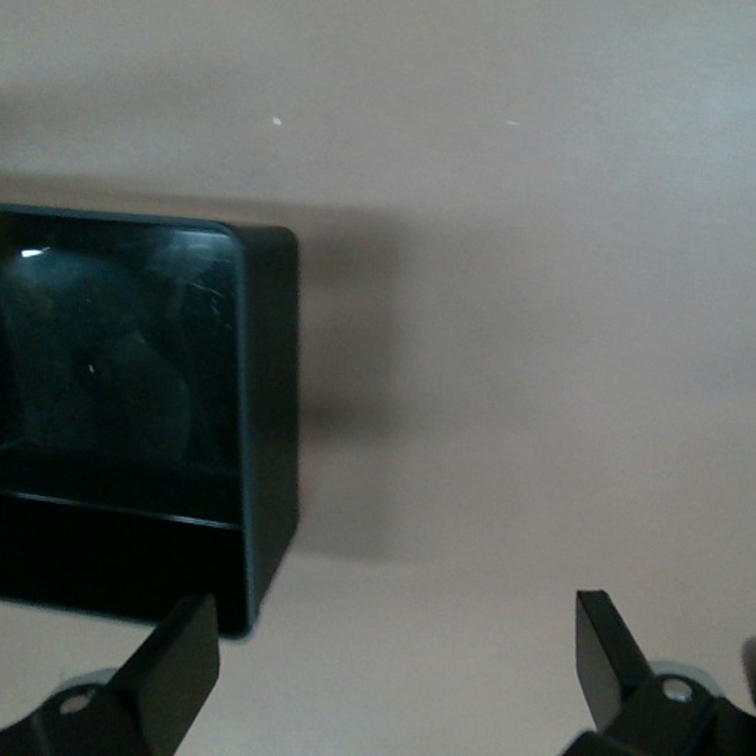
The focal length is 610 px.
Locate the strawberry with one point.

No strawberry visible.

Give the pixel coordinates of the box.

(87,378)

